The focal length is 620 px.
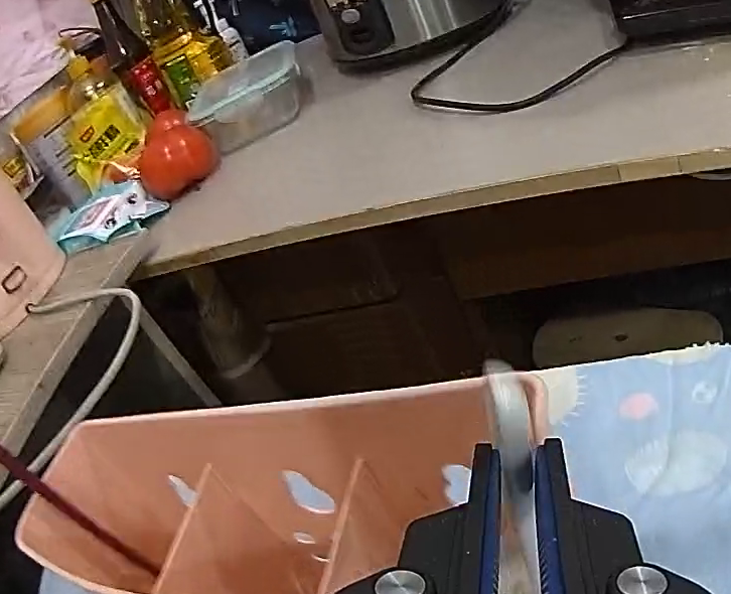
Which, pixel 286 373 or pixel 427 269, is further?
pixel 286 373

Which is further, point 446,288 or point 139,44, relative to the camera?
point 139,44

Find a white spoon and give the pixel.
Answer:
(512, 428)

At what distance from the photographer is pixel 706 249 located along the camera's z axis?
53.5 cm

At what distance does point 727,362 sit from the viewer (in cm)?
27.3

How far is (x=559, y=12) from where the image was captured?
27.15 inches

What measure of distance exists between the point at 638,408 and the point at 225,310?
612 millimetres

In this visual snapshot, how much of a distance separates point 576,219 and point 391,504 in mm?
425

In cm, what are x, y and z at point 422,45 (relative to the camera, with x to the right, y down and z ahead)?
(5.7, -29.6, 69.7)

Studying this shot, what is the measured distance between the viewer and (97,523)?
0.719ft

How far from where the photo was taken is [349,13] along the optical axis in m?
0.68

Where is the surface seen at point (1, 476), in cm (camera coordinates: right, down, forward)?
(-29.7, 13.4, 41.9)

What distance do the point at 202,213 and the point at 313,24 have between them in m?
0.59

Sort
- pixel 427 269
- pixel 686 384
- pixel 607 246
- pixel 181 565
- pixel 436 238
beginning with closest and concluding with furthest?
pixel 181 565, pixel 686 384, pixel 607 246, pixel 436 238, pixel 427 269

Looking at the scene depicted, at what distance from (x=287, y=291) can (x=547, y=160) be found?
402mm

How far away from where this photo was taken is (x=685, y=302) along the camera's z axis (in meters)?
0.83

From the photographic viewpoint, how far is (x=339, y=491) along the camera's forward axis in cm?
19.4

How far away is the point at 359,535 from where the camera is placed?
17.2 cm
